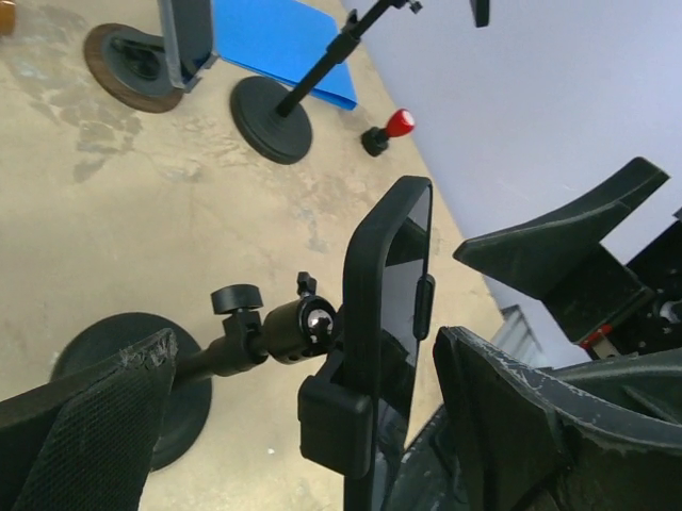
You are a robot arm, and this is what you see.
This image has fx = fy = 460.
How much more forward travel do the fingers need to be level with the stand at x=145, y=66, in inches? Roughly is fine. Looks like 13 in.
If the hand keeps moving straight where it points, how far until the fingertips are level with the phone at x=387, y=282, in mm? Around 6 mm forward.
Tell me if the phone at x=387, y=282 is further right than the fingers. yes
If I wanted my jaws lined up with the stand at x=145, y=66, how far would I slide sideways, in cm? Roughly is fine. 17 cm left to line up with the stand at x=145, y=66.
